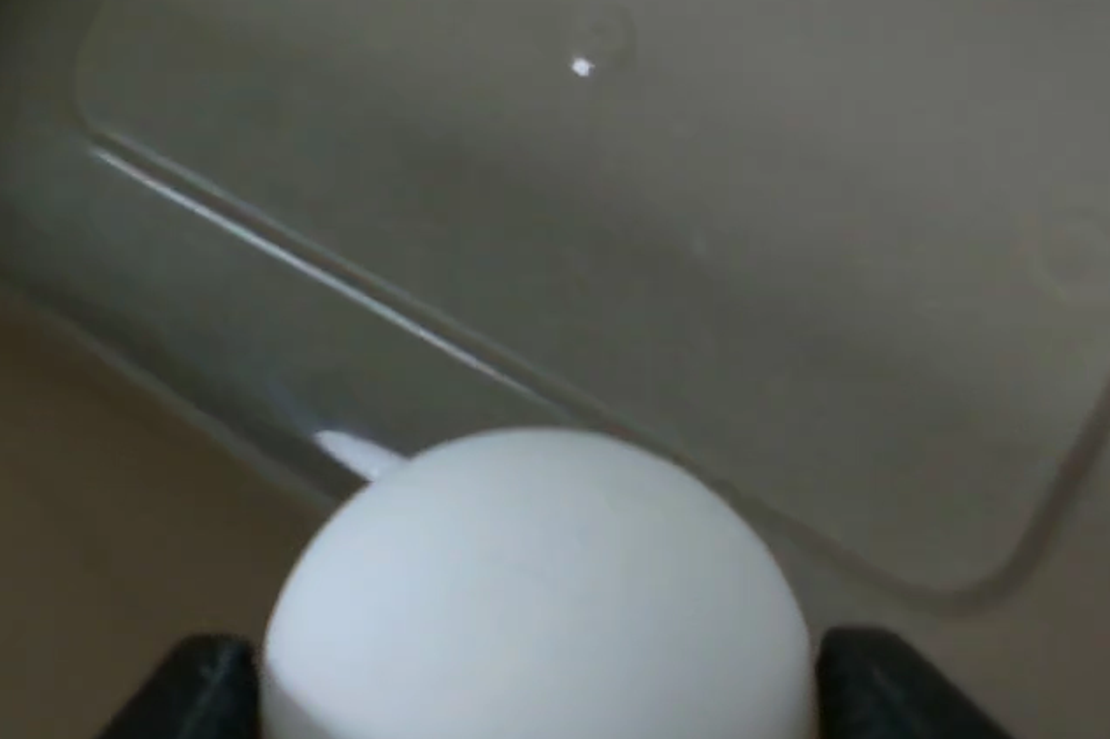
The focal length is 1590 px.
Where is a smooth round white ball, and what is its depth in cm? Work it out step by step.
Pixel: (538, 681)
Endpoints: (264, 686), (812, 686)
Apparent size = 812 - 264 = 548 px
Actual size ~ 3.5 cm
Distance from the camera = focal length * actual size / apparent size = 1590 * 3.5 / 548 = 10.2 cm
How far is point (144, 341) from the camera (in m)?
0.263
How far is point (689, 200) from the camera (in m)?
0.231
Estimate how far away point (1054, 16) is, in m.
0.214
